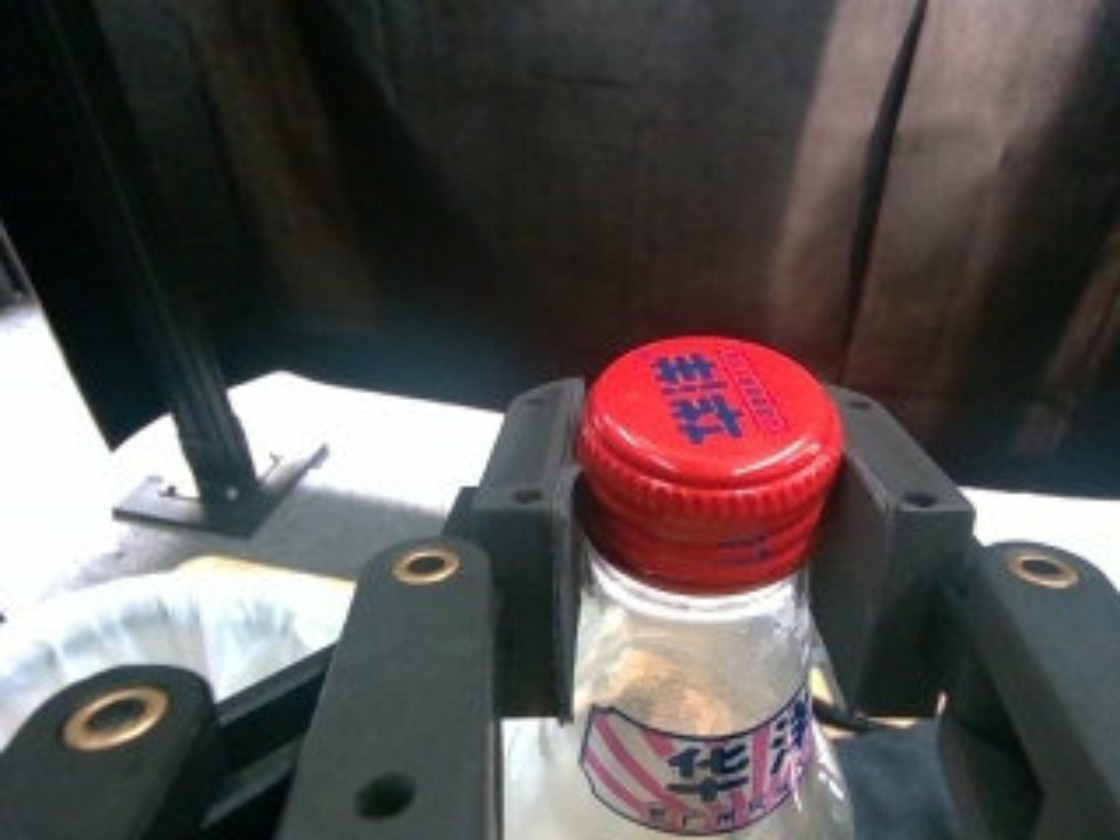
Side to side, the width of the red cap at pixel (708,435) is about 29 millimeters.
